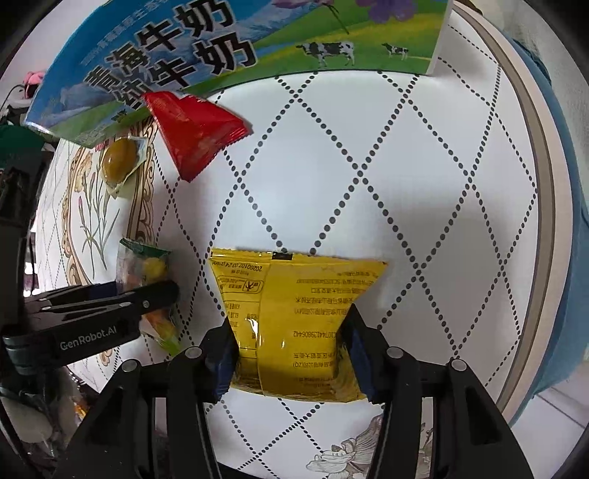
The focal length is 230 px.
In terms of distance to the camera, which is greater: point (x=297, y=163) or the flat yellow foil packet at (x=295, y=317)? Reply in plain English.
Point (x=297, y=163) is deeper.
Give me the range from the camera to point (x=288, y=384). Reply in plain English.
0.080 m or so.
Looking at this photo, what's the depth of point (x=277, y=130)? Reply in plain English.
It's about 0.124 m away.
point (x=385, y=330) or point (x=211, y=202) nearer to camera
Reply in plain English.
Point (x=385, y=330) is nearer.
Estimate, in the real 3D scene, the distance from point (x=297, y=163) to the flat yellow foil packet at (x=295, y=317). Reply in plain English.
Somewhere around 0.082 m.
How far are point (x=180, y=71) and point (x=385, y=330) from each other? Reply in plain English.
They're about 0.211 m apart.
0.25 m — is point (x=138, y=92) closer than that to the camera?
Yes.
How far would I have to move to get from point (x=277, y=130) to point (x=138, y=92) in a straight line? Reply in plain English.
Approximately 0.122 m.
